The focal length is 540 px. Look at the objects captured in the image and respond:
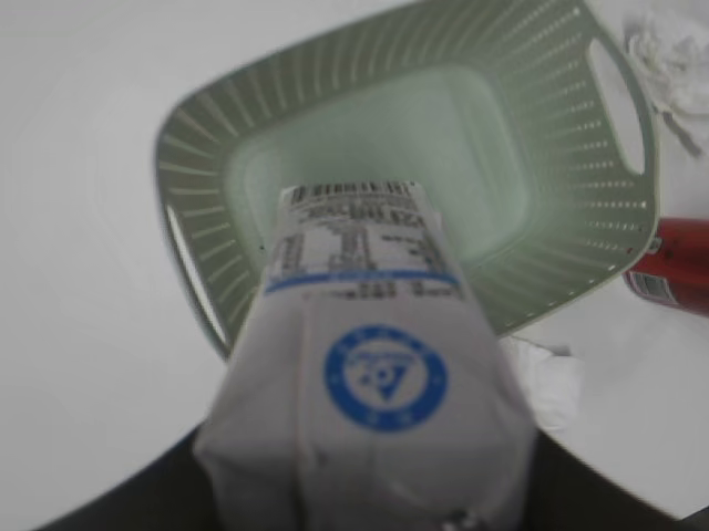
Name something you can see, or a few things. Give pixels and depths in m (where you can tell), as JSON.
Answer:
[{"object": "empty basket", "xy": [559, 211], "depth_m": 0.307}, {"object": "milk", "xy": [366, 388]}]

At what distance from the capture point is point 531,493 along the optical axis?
0.227 feet

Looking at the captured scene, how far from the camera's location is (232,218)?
295mm

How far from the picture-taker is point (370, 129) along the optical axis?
302 millimetres

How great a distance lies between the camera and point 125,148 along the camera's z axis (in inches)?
11.25

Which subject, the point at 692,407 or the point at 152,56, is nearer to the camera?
the point at 152,56

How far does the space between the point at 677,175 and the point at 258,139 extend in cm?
25.8

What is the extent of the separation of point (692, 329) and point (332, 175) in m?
0.250

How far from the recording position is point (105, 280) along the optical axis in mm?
291

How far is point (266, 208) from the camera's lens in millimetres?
299

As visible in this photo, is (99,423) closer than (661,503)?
Yes

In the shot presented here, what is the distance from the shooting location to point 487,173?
1.034 feet

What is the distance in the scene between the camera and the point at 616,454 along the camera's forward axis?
352 mm

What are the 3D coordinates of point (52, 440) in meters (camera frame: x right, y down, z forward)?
(-0.165, 0.103, 0.296)

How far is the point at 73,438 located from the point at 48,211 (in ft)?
0.404

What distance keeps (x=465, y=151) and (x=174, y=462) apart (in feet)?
0.871

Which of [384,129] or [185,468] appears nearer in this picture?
[185,468]

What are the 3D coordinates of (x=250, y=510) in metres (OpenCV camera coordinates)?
(-0.013, 0.033, 0.069)
